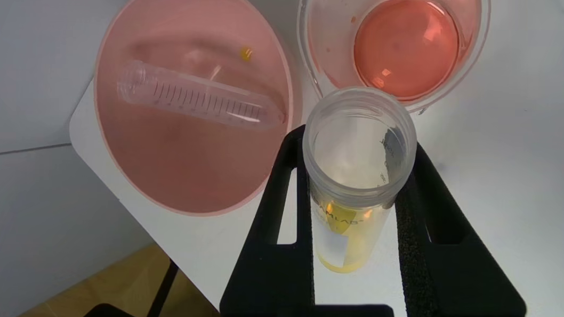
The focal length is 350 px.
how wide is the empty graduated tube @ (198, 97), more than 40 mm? No.
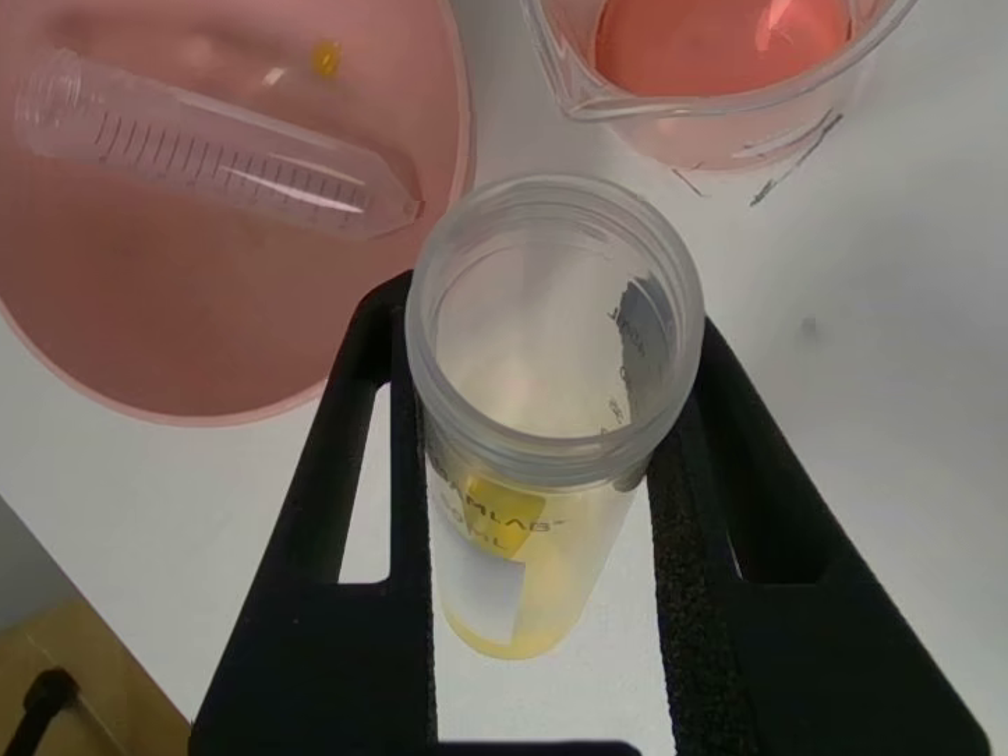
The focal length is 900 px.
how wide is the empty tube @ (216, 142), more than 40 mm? No.
